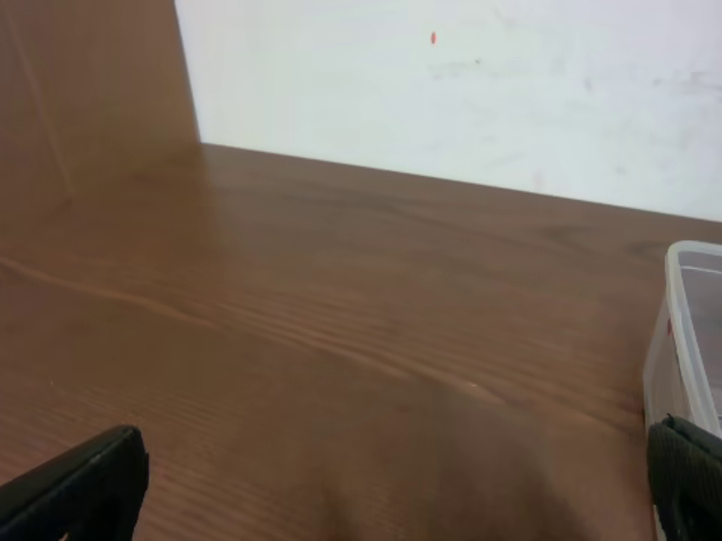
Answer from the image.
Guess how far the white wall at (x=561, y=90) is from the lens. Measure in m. 0.500 meters
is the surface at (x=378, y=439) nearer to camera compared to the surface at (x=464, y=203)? yes
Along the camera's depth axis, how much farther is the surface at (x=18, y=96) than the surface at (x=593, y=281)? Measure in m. 0.095 meters
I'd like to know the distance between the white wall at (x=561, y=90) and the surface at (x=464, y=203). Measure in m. 0.159 meters
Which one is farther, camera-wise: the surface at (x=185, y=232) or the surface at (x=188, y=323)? the surface at (x=185, y=232)
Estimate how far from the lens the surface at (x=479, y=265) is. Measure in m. 0.444 meters
